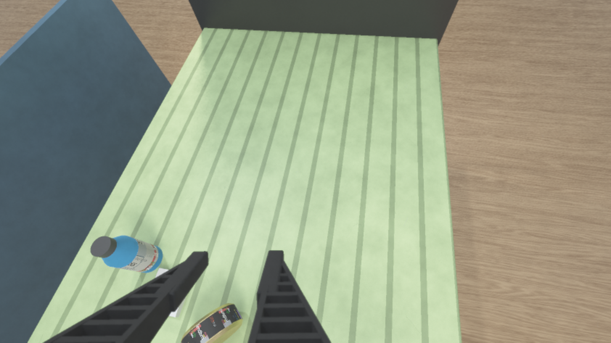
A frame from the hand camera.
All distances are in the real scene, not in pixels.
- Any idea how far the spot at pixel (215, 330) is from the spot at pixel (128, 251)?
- 7.4 inches
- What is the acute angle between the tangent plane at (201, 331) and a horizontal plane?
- 1 degree
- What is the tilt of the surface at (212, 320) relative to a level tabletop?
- 25 degrees
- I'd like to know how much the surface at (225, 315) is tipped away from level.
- 50 degrees
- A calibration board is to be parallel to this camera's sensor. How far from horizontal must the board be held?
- 28 degrees
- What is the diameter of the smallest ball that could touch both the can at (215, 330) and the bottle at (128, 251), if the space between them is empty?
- 5.7 inches
